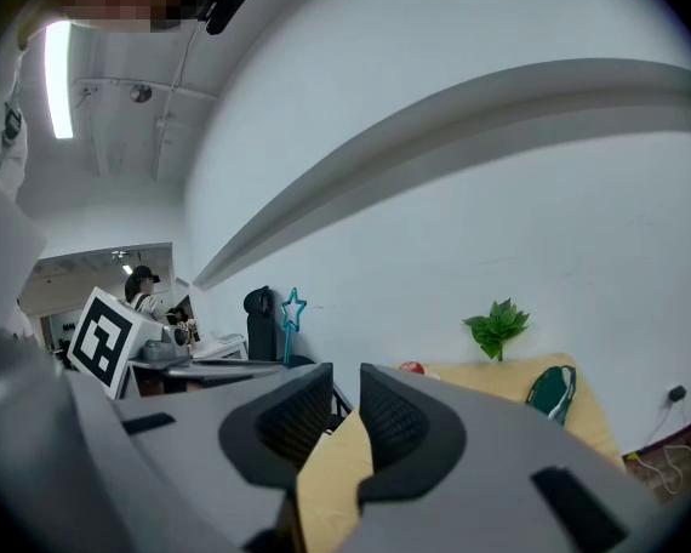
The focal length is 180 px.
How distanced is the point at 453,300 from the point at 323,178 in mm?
637

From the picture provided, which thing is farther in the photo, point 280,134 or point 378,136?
point 280,134

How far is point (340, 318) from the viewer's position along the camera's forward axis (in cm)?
80.6

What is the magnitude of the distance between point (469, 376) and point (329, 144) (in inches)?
32.89

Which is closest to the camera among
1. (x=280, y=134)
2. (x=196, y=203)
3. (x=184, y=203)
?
(x=280, y=134)

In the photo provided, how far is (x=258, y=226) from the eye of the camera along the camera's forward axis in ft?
3.162

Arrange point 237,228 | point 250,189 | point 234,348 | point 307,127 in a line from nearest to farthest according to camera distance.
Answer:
1. point 307,127
2. point 250,189
3. point 237,228
4. point 234,348

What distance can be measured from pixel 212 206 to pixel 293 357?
1.293m

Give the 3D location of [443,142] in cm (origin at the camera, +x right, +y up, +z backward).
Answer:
(30.7, 42.1, -45.8)

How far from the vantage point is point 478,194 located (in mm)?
436

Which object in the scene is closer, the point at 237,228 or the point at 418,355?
the point at 418,355

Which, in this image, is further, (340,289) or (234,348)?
(234,348)

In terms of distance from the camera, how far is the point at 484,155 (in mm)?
400

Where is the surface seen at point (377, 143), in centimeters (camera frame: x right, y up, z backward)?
(10.2, 42.3, -50.3)

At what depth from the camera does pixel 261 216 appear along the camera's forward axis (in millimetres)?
844

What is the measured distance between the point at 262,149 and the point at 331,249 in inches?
23.41

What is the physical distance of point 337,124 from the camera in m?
0.476

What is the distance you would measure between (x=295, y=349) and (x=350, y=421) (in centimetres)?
71.2

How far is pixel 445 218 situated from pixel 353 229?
337mm

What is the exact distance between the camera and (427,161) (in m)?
0.501

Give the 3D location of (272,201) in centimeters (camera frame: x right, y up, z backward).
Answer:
(-31.9, 32.4, -73.2)

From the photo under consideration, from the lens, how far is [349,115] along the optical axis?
1.470ft

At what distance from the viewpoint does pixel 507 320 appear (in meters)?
0.411
